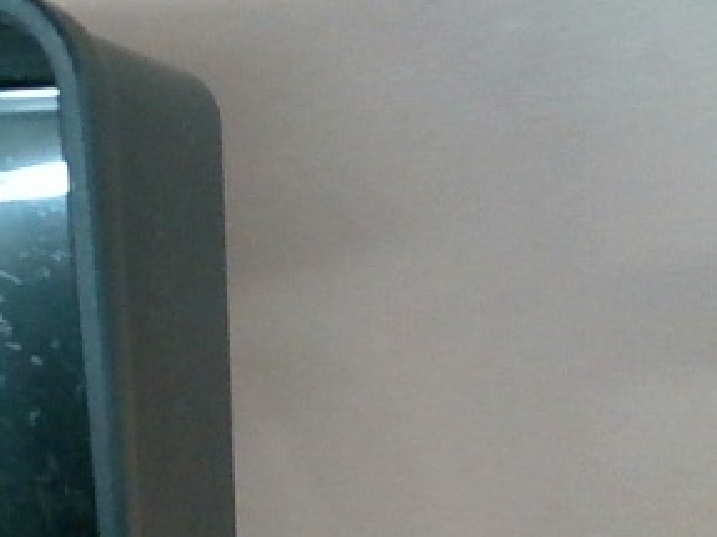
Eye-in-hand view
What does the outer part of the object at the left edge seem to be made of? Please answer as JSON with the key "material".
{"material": "plastic"}
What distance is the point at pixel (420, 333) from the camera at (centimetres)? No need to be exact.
33
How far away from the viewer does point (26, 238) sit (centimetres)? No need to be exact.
20
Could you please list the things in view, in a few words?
Dark grey rounded casing, glossy dark panel, pale surface
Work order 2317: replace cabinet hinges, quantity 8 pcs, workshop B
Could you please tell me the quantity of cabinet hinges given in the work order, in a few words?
8 pcs
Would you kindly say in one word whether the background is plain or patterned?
Plain
